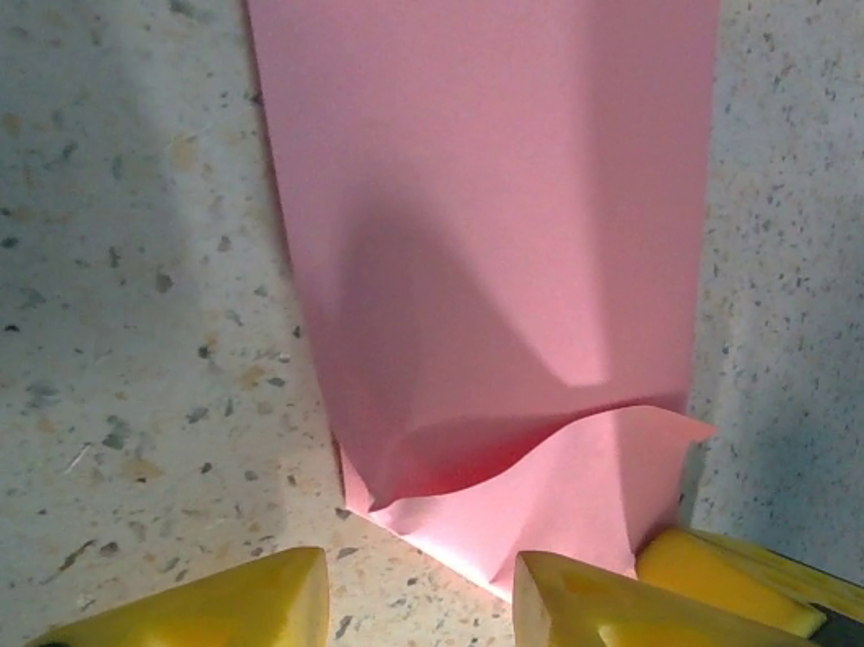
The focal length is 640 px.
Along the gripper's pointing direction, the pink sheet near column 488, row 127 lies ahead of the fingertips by 4.8 centimetres.
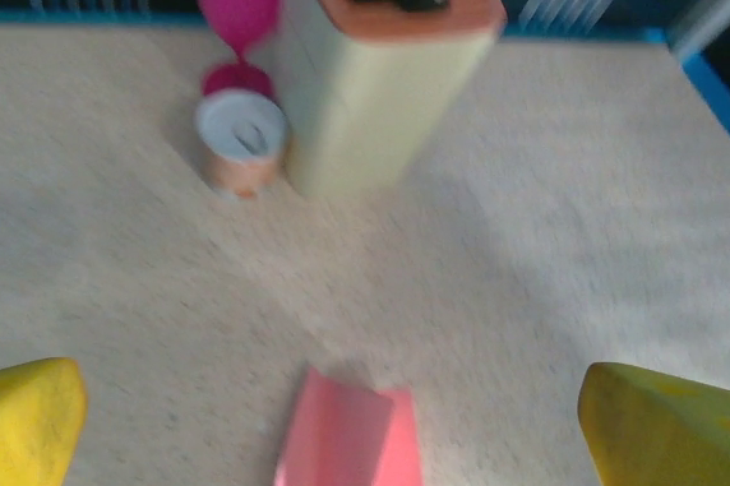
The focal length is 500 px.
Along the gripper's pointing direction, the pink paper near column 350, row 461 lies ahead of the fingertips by 14.9 centimetres.
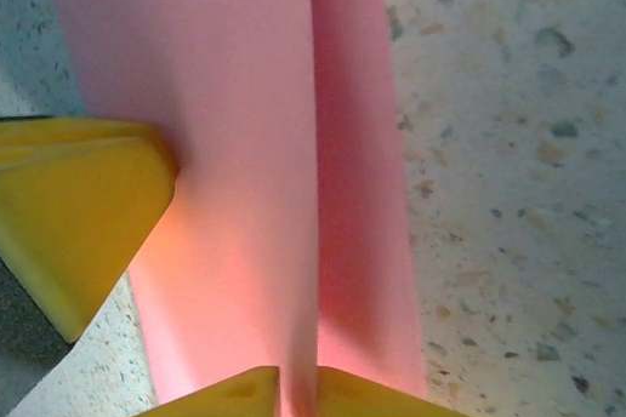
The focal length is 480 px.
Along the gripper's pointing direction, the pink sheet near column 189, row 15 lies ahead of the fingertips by 3.7 centimetres.
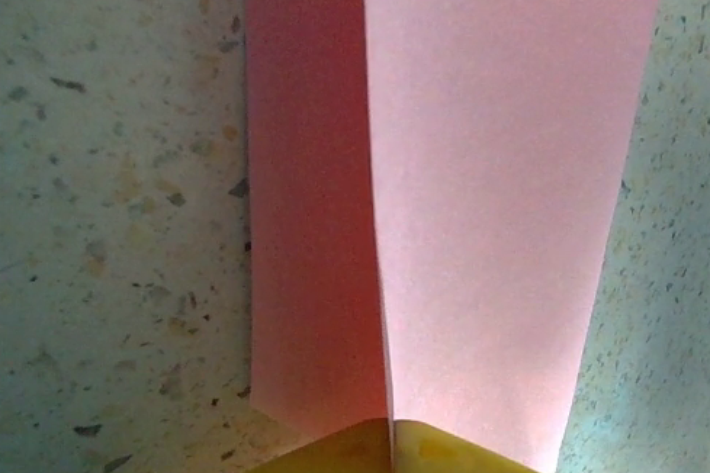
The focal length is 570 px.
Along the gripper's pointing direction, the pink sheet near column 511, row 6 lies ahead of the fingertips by 3.9 centimetres.
